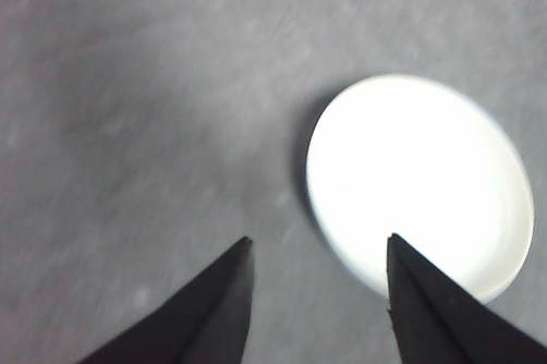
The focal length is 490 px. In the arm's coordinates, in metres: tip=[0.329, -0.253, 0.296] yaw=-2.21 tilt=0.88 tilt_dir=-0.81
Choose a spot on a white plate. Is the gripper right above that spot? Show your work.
White plate: pixel (409, 160)
Spot straight below the gripper: (246, 350)
Gap right in the picture: about 0.133 m
Gap up in the picture: about 0.158 m
Picture right, in the arm's axes = (cos(yaw), sin(yaw)) = (cos(-2.21), sin(-2.21)) = (-0.597, -0.803)
Picture up, in the arm's axes = (-sin(yaw), cos(yaw)) = (0.803, -0.597)
Move = gap right * picture right + gap up * picture up = 0.133 * (-0.597, -0.803) + 0.158 * (0.803, -0.597) = (0.047, -0.201) m
Goal = tip + move = (0.329, -0.253) + (0.047, -0.201) = (0.376, -0.454) m
Length of the move = sqrt(0.047^2 + (-0.201)^2) = 0.206 m
Lined up (within 0.02 m)? 0.206 >= 0.02, so no
